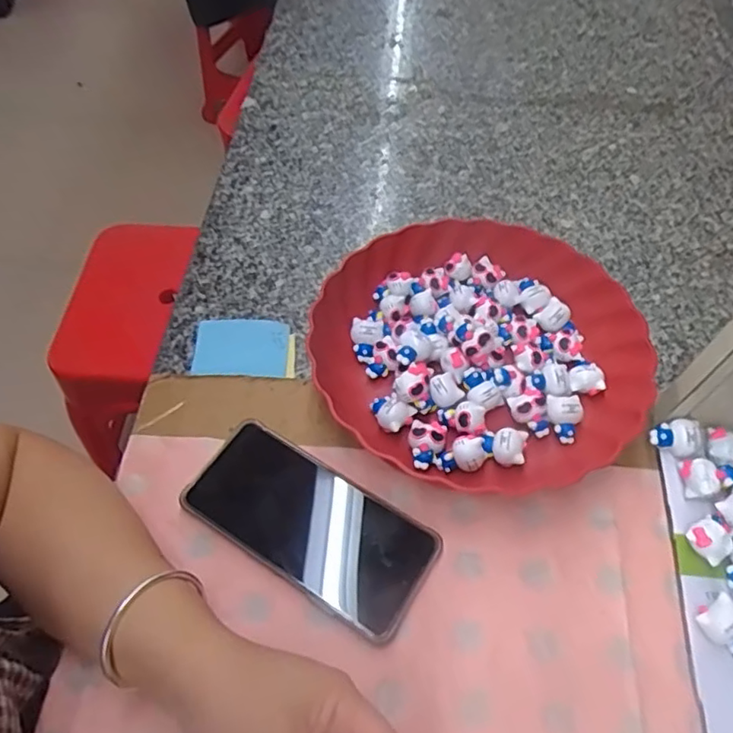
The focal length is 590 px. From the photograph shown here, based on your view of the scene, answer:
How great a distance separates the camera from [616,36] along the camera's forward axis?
2.364 ft

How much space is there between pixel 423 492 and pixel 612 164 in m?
0.413

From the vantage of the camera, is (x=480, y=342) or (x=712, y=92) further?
(x=712, y=92)

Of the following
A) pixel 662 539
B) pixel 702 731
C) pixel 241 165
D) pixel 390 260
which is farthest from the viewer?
pixel 241 165

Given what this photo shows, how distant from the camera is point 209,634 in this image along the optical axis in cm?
29.7

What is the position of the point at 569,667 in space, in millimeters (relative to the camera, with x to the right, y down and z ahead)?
(122, 181, 354)

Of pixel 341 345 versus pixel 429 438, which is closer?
pixel 429 438

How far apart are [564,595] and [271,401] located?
24.3 cm

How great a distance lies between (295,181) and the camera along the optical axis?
57.8 centimetres

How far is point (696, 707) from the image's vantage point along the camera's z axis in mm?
336

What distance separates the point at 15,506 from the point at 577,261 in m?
0.432

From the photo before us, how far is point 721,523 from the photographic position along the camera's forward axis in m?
0.374

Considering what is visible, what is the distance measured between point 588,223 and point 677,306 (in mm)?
114

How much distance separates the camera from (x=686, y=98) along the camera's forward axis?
657mm

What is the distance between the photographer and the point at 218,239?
20.96 inches

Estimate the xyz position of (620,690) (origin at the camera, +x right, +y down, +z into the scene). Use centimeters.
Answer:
(14.8, 18.9, 34.5)

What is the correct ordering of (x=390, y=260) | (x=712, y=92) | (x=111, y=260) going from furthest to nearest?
(x=111, y=260)
(x=712, y=92)
(x=390, y=260)

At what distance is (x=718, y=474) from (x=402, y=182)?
37.8cm

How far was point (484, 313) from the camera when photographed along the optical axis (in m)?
0.471

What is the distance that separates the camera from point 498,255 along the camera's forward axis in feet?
1.634

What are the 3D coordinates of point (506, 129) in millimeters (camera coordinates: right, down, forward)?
(149, -252, 627)

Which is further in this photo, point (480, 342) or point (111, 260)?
point (111, 260)

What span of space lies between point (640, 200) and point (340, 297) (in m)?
0.328
